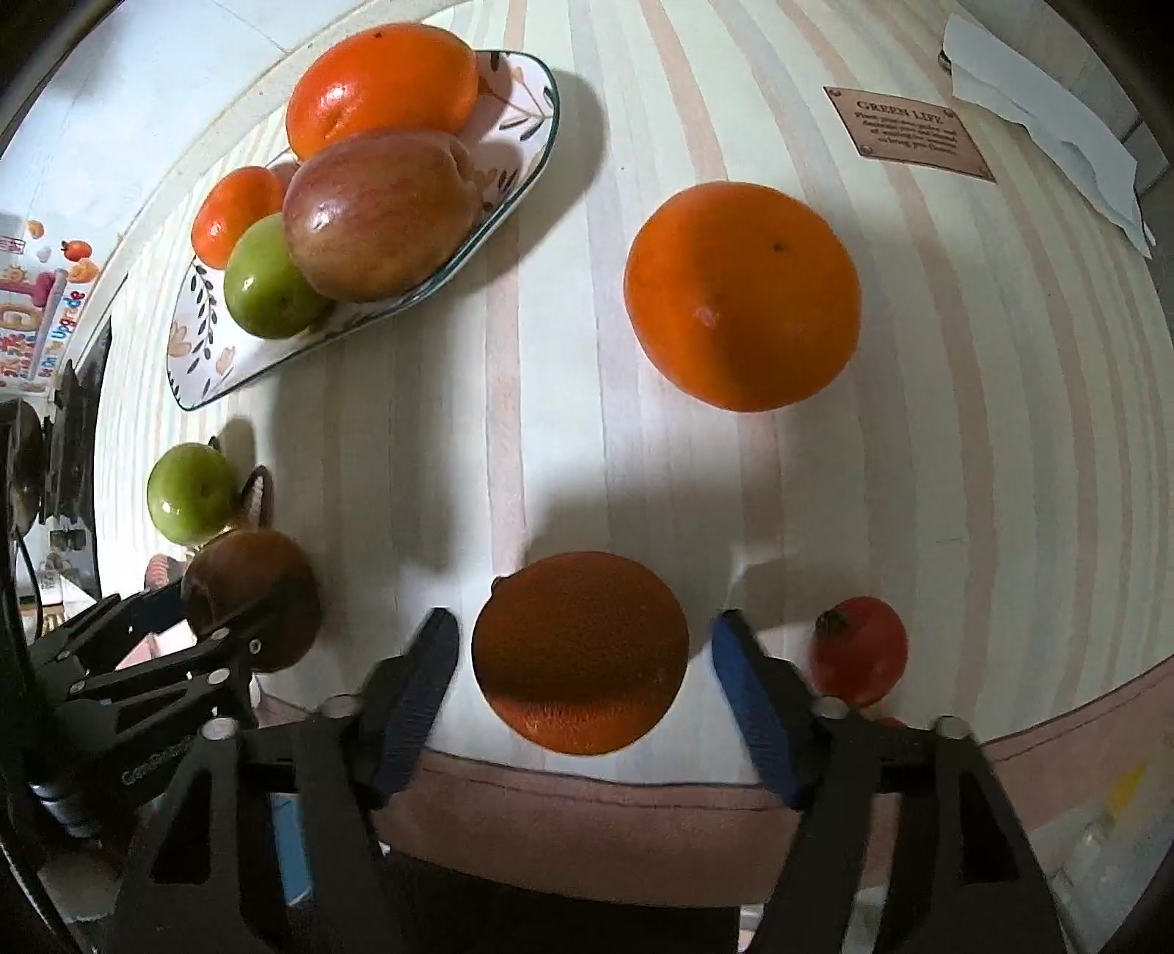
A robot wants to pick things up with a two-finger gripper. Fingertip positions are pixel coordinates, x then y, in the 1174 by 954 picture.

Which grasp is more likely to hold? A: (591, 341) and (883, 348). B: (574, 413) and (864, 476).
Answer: A

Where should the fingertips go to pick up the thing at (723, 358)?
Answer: [[599, 296], [879, 349]]

